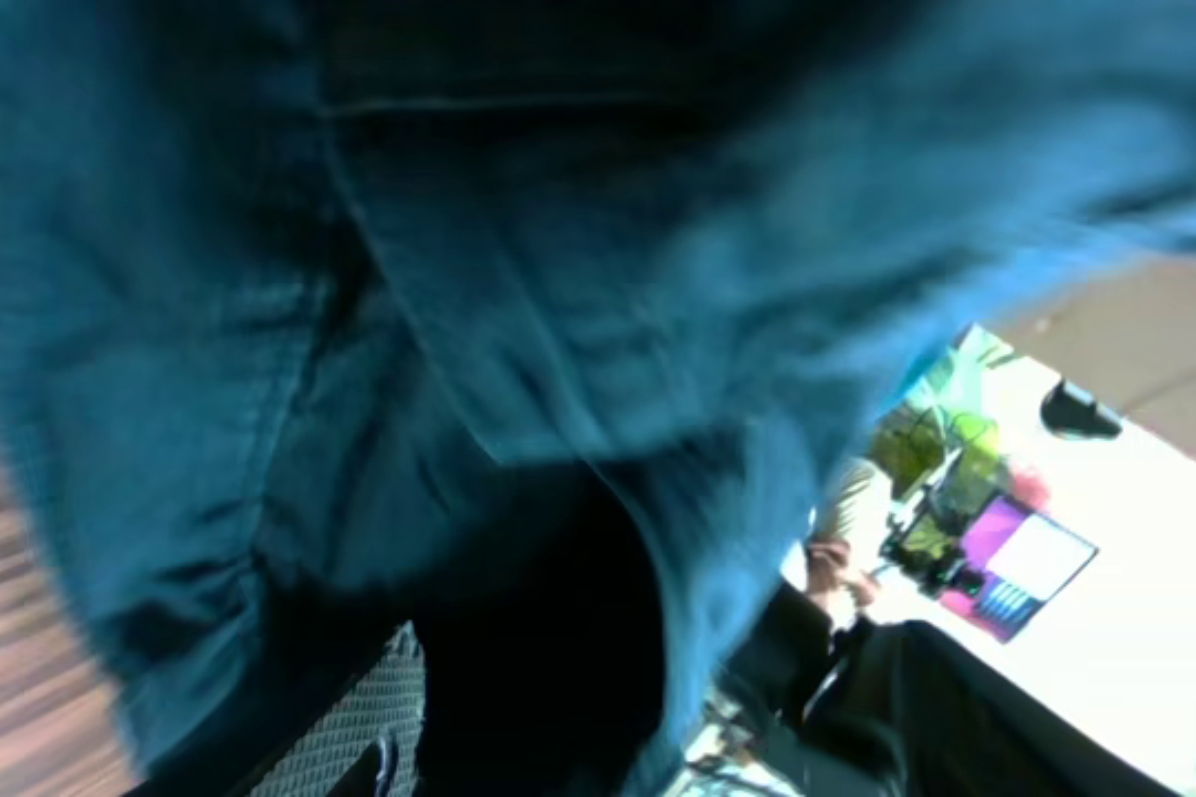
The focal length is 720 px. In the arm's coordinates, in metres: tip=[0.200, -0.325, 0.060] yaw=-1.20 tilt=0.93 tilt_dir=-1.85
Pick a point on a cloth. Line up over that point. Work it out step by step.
Cloth: pixel (295, 251)
Spot straight below the gripper: (352, 355)
Offset right in the picture ~ 0.000 m
Offset up in the picture ~ 0.024 m
Picture right, in the arm's axes = (cos(yaw), sin(yaw)) = (cos(-1.20), sin(-1.20)) = (0.362, -0.932)
Picture up, in the arm's axes = (-sin(yaw), cos(yaw)) = (0.932, 0.362)
Move = offset right * picture right + offset up * picture up = 0.000 * (0.362, -0.932) + 0.024 * (0.932, 0.362) = (0.022, 0.009) m
New position = tip + move = (0.200, -0.325) + (0.022, 0.009) = (0.222, -0.316) m
Length of the move = sqrt(0.022**2 + 0.009**2) = 0.024 m
Lined up before the move (within 0.02 m)? 0.024 >= 0.02, so no
